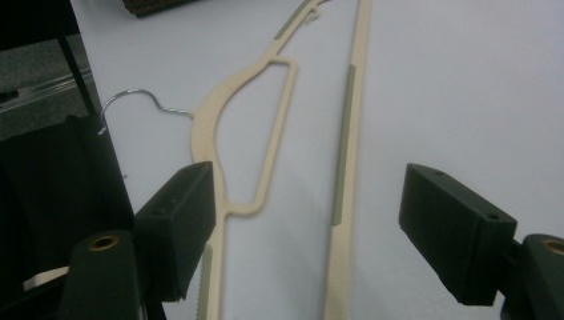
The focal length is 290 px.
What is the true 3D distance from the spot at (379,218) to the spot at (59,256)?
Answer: 26.3 centimetres
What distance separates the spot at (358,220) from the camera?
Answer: 18.7 centimetres
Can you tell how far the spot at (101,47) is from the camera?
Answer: 28.8 centimetres
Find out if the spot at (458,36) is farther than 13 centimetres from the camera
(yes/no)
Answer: yes
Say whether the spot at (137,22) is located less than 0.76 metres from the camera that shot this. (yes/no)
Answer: yes
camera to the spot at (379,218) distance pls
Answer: 18.7 centimetres
